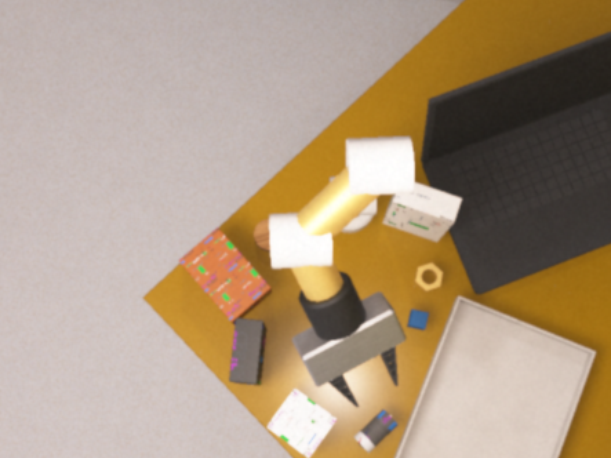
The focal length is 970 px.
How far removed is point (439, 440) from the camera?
4.829 feet

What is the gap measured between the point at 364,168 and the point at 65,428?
5.137ft

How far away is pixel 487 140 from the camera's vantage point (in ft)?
5.073

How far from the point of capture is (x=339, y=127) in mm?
1560

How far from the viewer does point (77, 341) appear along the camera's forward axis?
235.2cm

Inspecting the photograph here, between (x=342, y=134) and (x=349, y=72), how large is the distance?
0.954 metres

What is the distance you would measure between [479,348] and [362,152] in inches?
24.02

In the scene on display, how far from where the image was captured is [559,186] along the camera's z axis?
1534 mm

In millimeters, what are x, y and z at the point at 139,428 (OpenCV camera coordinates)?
(-394, 475, 2317)

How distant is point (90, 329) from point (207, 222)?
1.254 ft

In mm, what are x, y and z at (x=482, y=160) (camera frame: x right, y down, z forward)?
(280, -108, 1539)

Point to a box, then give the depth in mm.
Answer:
(247, 352), 1330 mm

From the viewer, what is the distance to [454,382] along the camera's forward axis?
1487 mm

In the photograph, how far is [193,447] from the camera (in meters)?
2.310

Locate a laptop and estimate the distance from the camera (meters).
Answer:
[542,160], 1.540 meters

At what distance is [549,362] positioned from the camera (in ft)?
4.902
